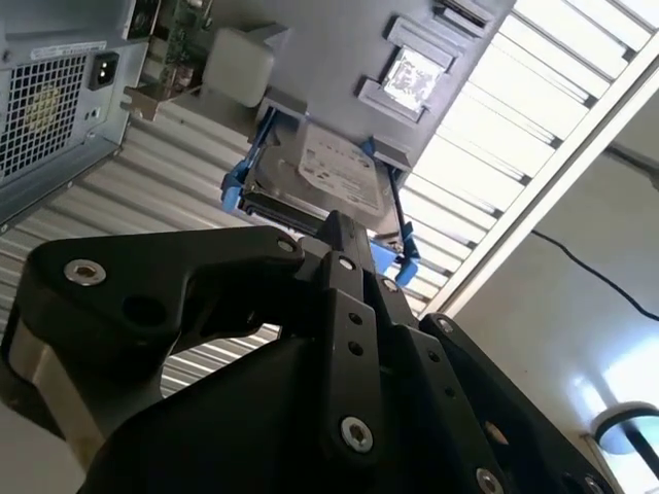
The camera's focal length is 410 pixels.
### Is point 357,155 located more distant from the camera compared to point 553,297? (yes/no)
No

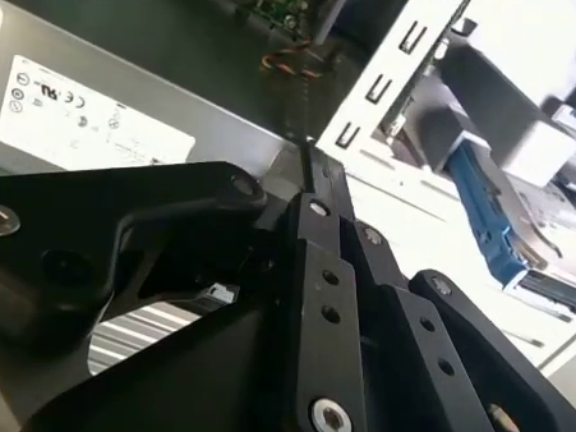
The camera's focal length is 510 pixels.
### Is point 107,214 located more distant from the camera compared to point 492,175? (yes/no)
No

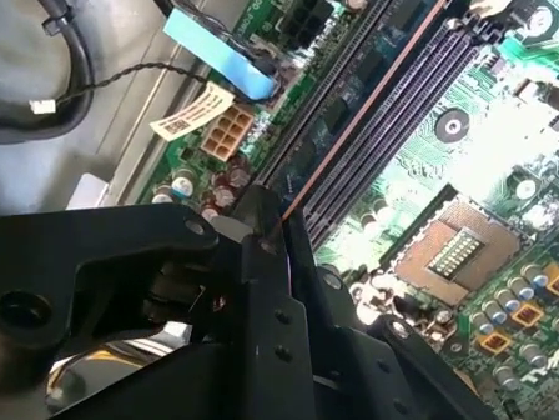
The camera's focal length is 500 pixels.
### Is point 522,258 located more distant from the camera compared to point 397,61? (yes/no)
Yes

